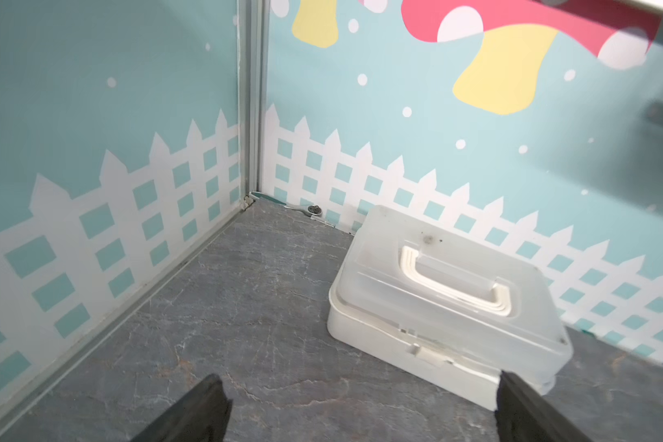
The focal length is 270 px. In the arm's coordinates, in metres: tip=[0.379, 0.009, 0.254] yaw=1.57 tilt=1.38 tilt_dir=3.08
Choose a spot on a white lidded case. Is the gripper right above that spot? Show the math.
White lidded case: at (448, 296)
Going straight down, the gripper lands: below the picture
Gap right in the picture ≈ 0.132 m
Gap up in the picture ≈ 0.146 m
Picture right, in the arm's axes = (cos(yaw), sin(yaw)) = (cos(1.57), sin(1.57)) = (0.001, 1.000)
Picture up, in the arm's axes = (-sin(yaw), cos(yaw)) = (-1.000, 0.001)
Move = gap right × picture right + gap up × picture up = 0.132 × (0.001, 1.000) + 0.146 × (-1.000, 0.001) = (-0.146, 0.132) m
Target = tip + move = (0.379, 0.009) + (-0.146, 0.132) = (0.233, 0.141) m
Length of the move = √((-0.146)² + 0.132²) = 0.197 m
Lined up (within 0.02 m)? 0.197 ≥ 0.02, so no
